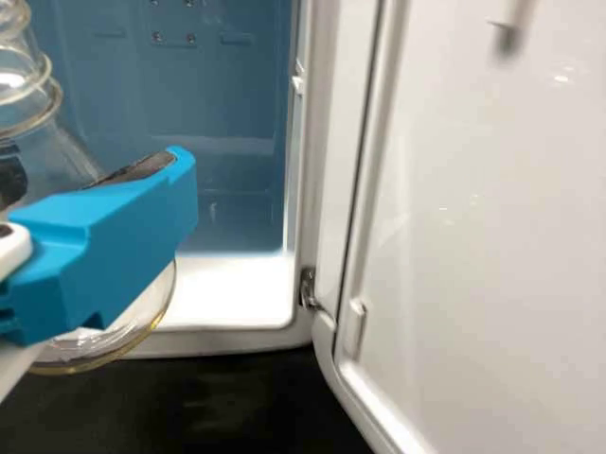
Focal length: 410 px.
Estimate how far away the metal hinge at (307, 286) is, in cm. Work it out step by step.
Physical span ≈ 2.8 cm
Edge pixels: (304, 267), (311, 309)
Span in the image = √((311 - 304)² + (309 - 267)²) = 43 px
Distance = focal length · physical span / span in the image = 410 · 2.8 / 43 = 26.7 cm
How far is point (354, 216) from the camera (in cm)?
21.2
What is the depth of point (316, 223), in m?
0.25
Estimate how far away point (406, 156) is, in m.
0.18
